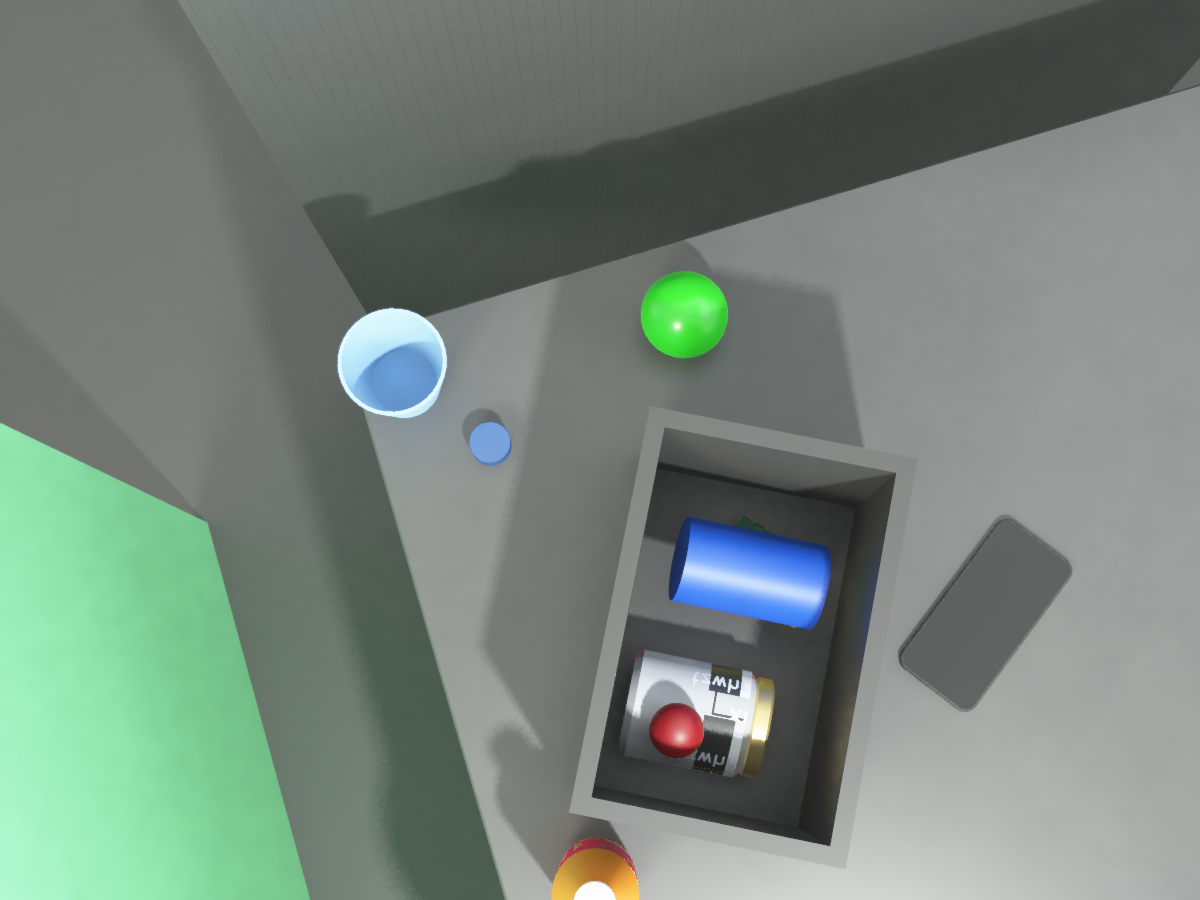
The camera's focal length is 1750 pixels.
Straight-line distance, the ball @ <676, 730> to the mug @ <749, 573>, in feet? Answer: The distance is about 0.4ft.
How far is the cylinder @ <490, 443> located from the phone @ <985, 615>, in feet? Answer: About 1.5ft, straight-line.
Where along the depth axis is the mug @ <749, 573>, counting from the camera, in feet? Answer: About 4.4ft.
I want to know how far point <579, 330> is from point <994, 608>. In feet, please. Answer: About 1.4ft.
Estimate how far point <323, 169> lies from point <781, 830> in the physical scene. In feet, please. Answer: Around 2.3ft, point to point.
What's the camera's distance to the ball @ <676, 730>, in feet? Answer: It's roughly 4.4ft from the lens.
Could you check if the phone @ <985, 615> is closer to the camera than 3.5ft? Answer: No.
